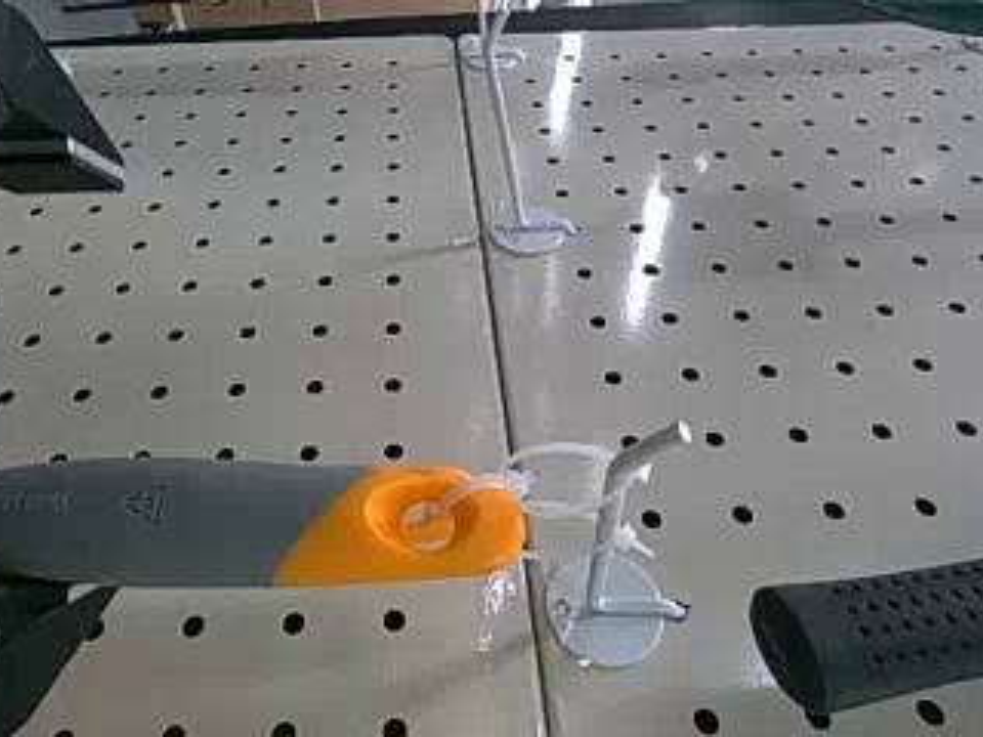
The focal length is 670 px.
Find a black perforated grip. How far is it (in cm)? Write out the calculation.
Location: (877, 637)
Endpoints: (903, 571), (920, 689)
Apparent size = sqrt((920 - 903)^2 + (689 - 571)^2) = 119 px
Actual size: about 2.3 cm
Distance from the camera = focal length * actual size / apparent size = 670 * 2.3 / 119 = 12.9 cm
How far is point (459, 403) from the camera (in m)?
0.240
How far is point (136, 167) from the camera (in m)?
0.329
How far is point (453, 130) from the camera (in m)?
0.350
